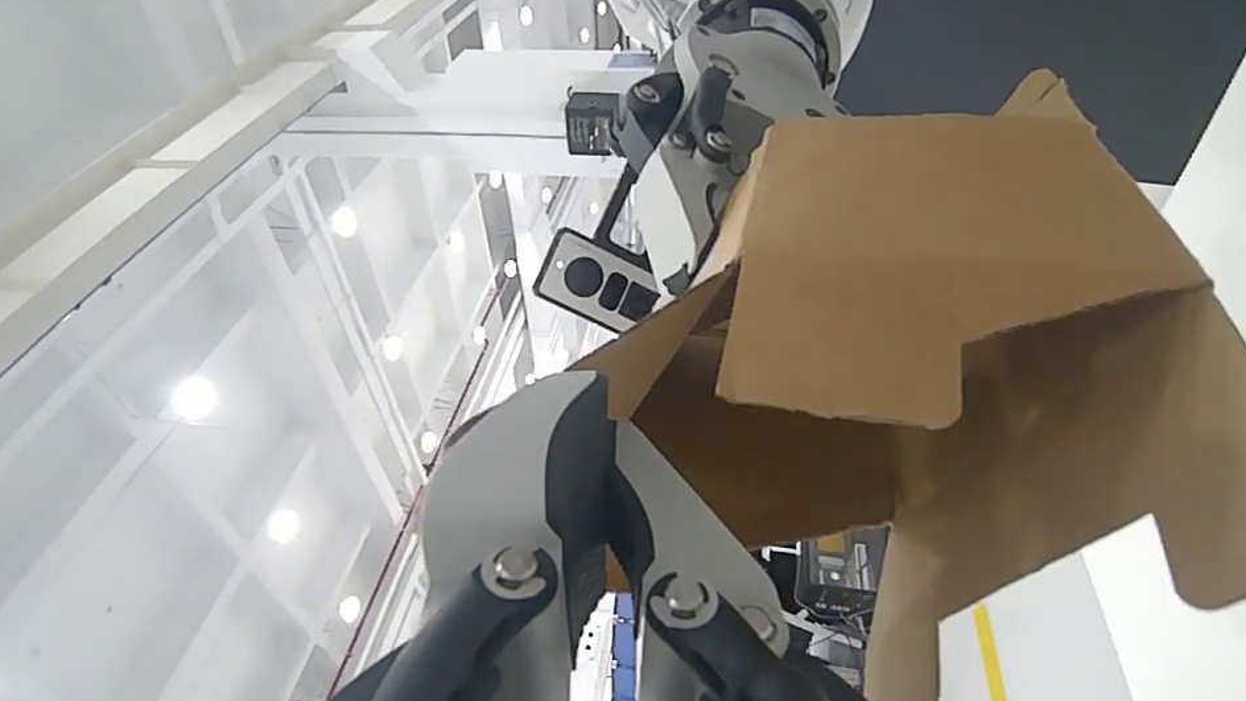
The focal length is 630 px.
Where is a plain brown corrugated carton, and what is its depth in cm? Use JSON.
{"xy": [952, 330], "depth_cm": 10.0}
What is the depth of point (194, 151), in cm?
551.5
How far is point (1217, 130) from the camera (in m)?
0.417
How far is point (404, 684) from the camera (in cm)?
7.6
